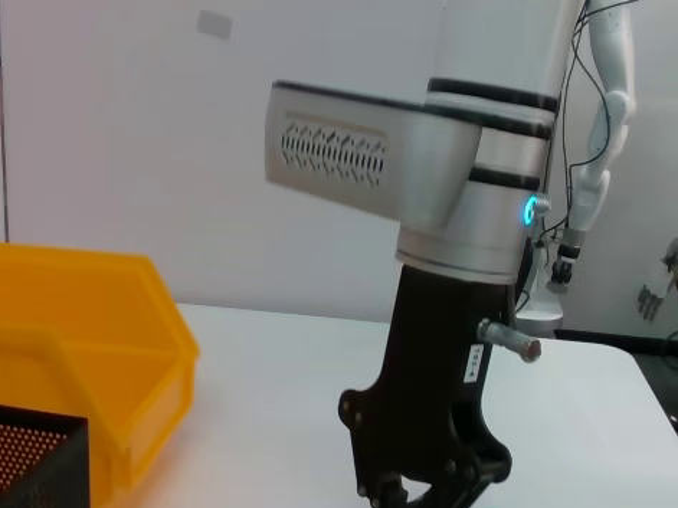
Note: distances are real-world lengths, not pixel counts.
est. distance the spot at (409,429) to the spot at (124,452) - 6.0 in
the spot at (85,133) to the spot at (534,441) straight line - 19.4 in
depth of the spot at (534,441) - 23.8 in
